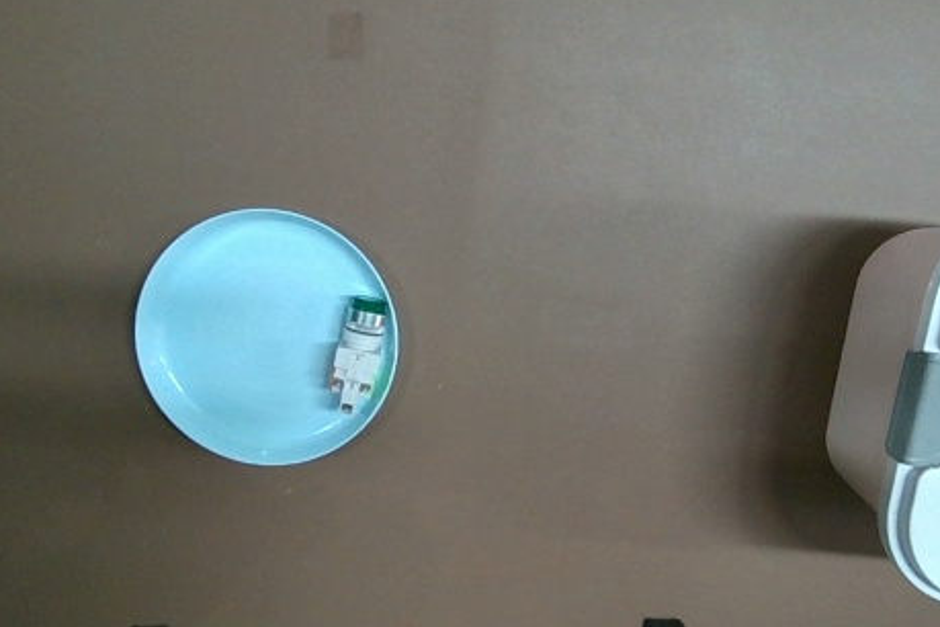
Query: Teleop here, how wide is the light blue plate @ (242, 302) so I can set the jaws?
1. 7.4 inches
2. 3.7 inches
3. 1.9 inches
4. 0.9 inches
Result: 1.
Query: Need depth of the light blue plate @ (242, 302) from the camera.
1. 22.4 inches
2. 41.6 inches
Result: 1.
